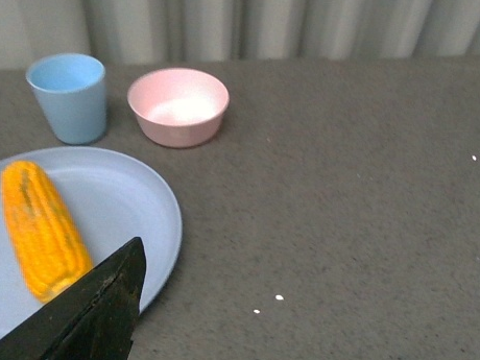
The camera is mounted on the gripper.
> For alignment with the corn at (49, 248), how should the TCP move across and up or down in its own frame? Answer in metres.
0.181m left, then 0.152m down
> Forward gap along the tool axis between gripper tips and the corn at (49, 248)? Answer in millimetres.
162mm
